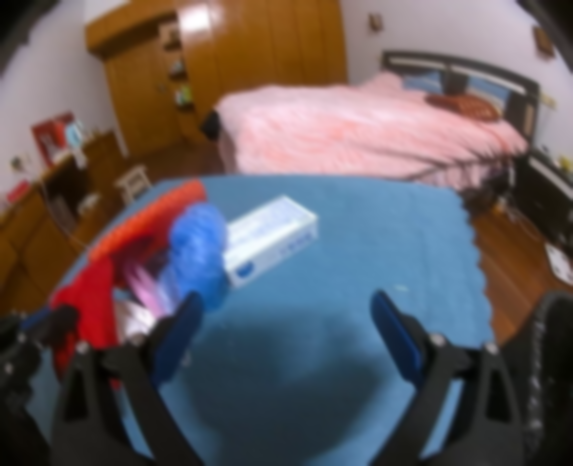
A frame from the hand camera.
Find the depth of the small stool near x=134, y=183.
Approximately 1426 millimeters.
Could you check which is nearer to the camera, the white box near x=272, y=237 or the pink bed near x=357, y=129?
The white box.
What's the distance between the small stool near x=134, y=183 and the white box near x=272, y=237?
Around 1788 millimeters, point to point.
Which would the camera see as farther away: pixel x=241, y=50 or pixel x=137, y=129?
Pixel x=137, y=129 is further away.
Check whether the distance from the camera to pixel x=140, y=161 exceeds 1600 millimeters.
yep
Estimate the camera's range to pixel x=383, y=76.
Around 1713 millimeters.
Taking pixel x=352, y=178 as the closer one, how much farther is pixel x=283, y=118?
Just about 197 millimeters.
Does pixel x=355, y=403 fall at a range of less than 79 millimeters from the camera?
nope
